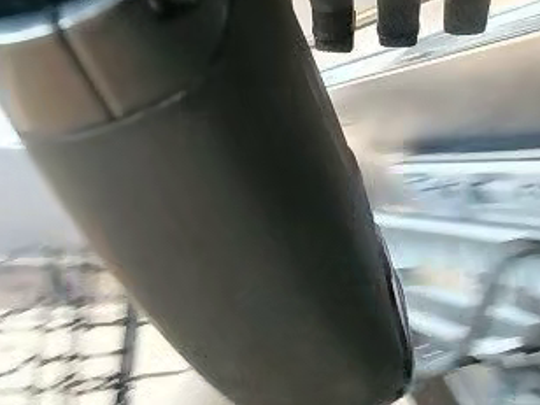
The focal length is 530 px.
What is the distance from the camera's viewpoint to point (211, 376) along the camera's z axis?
0.092 m

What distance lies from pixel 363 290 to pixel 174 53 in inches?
1.95

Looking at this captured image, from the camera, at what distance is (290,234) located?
0.070m

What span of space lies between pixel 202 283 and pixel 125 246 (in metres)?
0.011

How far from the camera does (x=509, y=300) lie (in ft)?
0.794

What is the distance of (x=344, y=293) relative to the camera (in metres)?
0.082

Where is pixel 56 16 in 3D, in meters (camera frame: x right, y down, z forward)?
(-0.019, -0.017, 0.050)

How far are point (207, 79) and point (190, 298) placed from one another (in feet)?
0.108

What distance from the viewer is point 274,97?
61 millimetres

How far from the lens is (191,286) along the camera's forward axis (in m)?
0.073

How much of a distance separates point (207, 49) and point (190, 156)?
1.2 centimetres

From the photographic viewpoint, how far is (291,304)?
0.078 m

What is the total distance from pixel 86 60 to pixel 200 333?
0.045 metres

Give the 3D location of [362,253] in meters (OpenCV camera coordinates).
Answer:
(0.014, 0.008, 0.082)

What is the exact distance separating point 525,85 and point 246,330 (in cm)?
20.9

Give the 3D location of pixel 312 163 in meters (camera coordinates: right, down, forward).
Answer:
(0.006, -0.005, 0.069)

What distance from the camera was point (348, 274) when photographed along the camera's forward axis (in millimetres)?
80

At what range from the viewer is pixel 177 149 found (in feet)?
0.191
